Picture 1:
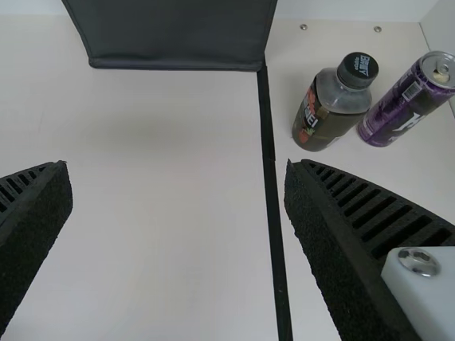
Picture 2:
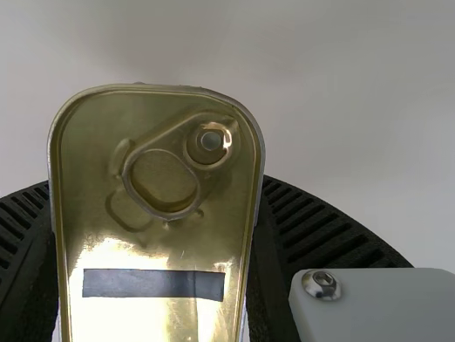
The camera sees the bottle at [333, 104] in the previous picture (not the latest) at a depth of 37 cm.
